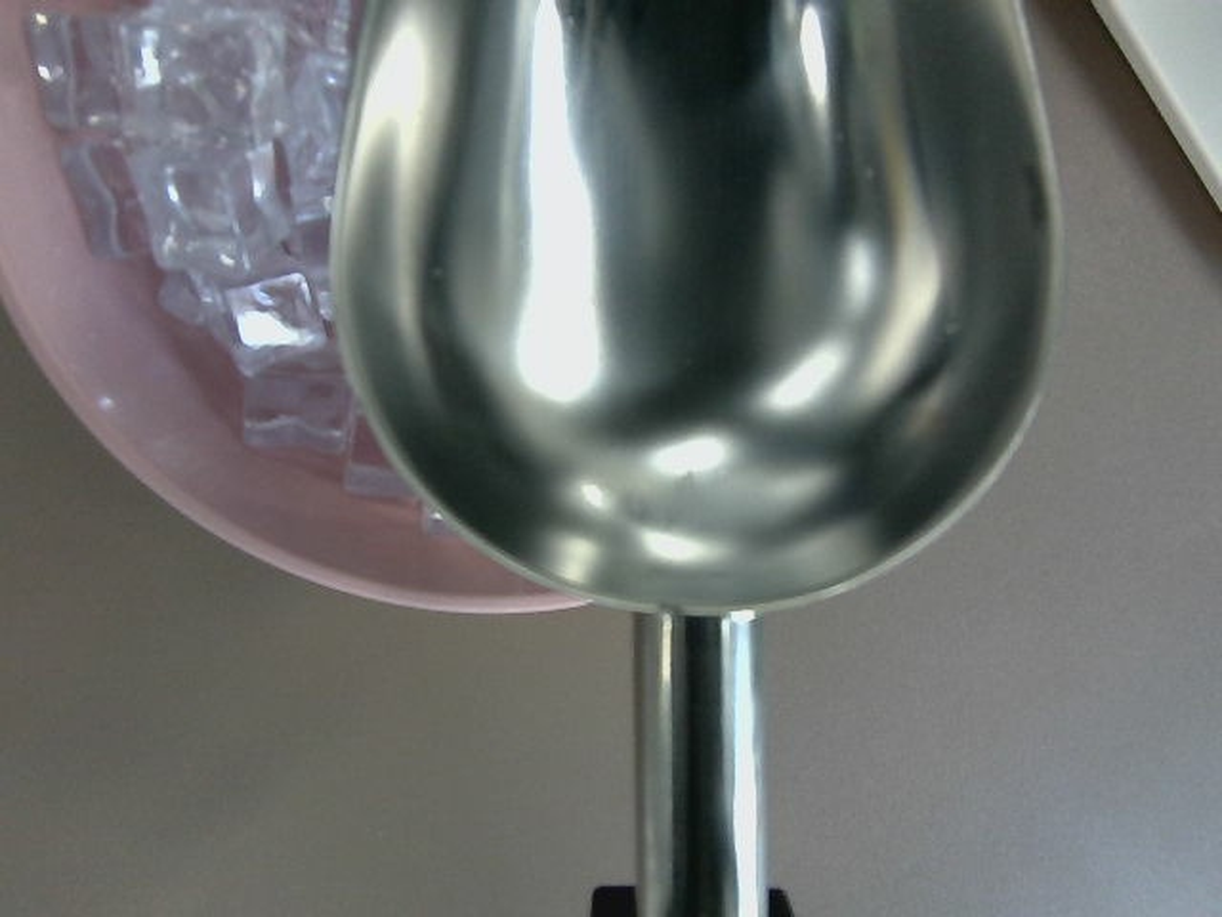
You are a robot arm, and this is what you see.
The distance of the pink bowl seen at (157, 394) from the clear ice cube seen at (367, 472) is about 4.6 centimetres.
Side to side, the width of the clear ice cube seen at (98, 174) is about 1.1 centimetres.
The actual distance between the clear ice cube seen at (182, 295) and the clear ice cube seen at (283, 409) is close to 3.2 centimetres.
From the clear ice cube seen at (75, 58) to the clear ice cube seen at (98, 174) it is 2.3 centimetres.
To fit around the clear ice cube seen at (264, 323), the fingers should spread 2.2 centimetres.
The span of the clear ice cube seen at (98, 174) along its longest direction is 2.5 centimetres.
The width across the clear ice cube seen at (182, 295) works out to 1.2 centimetres.
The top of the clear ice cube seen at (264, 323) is 7.0 centimetres above the tabletop.
